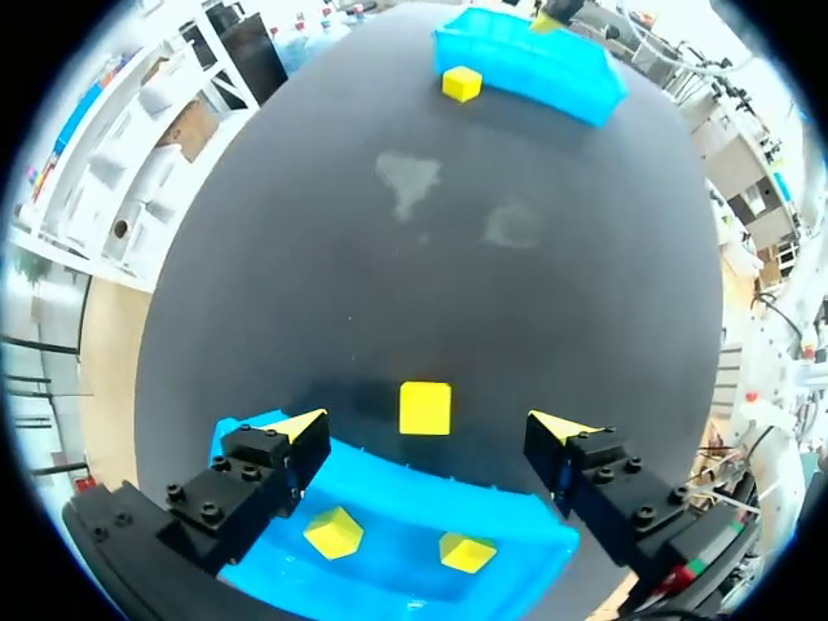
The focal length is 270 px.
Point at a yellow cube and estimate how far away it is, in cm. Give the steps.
Location: (423, 400)
Edge pixels: (400, 408), (449, 408)
Apparent size = 449 - 400 = 49 px
True size ≈ 3.0 cm
Depth = focal length * true size / apparent size = 270 * 3.0 / 49 = 16.5 cm
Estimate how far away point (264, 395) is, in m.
0.185
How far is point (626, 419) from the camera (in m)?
0.182
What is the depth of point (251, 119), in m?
0.233
